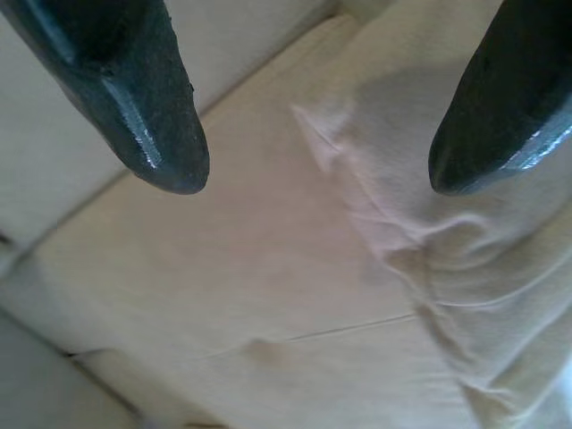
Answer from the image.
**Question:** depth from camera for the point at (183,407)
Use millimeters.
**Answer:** 896 millimeters

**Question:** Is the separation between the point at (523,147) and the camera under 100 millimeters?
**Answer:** yep

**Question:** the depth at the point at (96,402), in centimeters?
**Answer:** 93.6 centimeters

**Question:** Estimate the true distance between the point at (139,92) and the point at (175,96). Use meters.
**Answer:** 0.014 meters

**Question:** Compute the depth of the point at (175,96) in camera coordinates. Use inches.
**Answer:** 3.0 inches

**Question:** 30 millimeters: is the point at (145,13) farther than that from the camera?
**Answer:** yep

